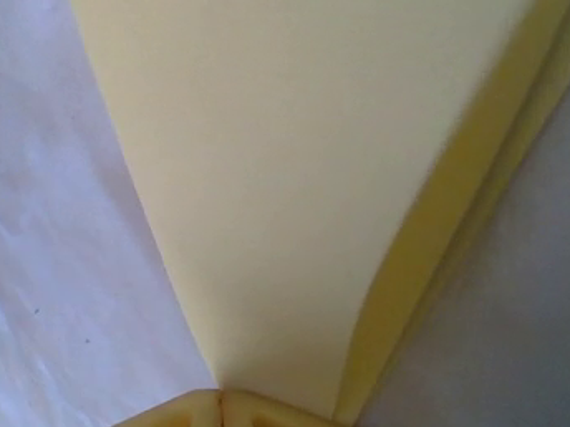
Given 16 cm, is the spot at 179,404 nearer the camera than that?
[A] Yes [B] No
[A]
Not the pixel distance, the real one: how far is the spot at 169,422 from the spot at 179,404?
0.4 cm
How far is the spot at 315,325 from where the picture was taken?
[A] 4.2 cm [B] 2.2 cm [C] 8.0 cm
[C]
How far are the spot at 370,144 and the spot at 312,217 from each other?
1.2 cm
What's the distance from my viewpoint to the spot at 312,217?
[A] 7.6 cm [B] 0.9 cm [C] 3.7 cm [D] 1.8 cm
[A]
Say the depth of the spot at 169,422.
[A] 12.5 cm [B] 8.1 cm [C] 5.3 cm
[B]
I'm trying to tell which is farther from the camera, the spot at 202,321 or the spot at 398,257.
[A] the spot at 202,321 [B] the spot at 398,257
[A]
